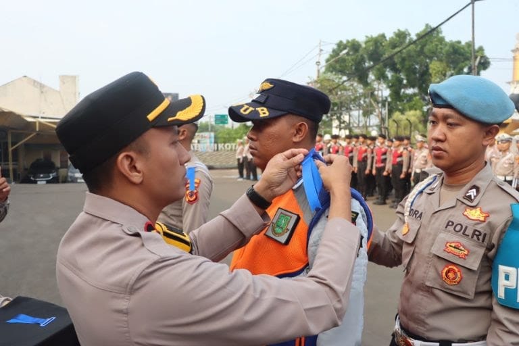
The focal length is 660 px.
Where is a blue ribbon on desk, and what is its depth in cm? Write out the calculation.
Pixel: (31, 319)
Opposite edges: (5, 321), (55, 319)
Apparent size = sqrt((55 - 5)^2 + (321 - 319)^2) = 50 px
True size: about 11.5 cm
Depth = focal length * true size / apparent size = 660 * 11.5 / 50 = 151.8 cm
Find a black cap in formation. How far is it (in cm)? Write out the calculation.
Pixel: (121, 118)
Opposite edges: (60, 141), (201, 95)
Apparent size = sqrt((201 - 60)^2 + (141 - 95)^2) = 148 px
True size: about 26.5 cm
Depth = focal length * true size / apparent size = 660 * 26.5 / 148 = 118.2 cm
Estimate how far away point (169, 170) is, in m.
1.242
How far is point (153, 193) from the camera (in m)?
1.243
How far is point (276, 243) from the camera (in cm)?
143.4
